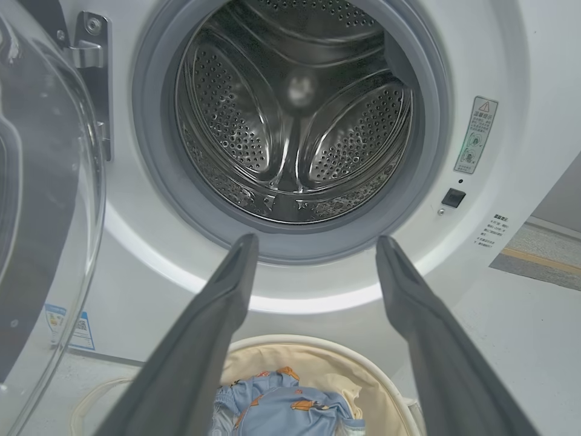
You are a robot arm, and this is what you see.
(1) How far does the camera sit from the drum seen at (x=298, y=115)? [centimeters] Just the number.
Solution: 62.8
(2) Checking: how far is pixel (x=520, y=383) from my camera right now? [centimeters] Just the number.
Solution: 70.0
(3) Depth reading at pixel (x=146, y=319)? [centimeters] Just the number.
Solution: 47.6
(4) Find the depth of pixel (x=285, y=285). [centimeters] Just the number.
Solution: 44.7
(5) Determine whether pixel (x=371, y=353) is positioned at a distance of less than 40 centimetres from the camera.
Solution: no
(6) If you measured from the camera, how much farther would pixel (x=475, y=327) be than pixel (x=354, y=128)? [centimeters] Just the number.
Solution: 18.5
